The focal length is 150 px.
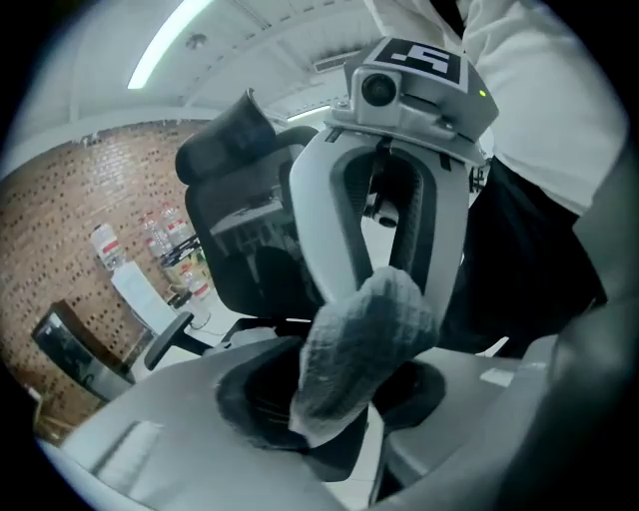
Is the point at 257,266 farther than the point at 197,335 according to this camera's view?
No

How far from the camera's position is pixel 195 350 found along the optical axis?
15.69 inches

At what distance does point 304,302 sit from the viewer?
458 mm

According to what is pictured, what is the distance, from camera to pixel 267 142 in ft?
0.891

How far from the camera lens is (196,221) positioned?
406 millimetres

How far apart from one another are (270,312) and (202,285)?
1376 mm

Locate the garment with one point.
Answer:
(364, 343)

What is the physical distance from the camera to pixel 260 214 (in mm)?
361

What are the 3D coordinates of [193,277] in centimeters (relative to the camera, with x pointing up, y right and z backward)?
(-21.5, -136.5, -128.3)

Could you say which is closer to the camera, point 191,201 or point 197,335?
point 191,201

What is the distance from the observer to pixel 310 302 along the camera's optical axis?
0.451m

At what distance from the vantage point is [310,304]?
1.498 feet

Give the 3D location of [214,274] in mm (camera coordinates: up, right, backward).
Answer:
(-63, -394, -472)

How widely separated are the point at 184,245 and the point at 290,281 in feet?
5.776

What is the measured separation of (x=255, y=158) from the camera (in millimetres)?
301

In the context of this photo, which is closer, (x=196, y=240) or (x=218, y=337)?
(x=218, y=337)

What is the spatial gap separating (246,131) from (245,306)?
554 mm

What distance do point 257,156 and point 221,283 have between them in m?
0.434
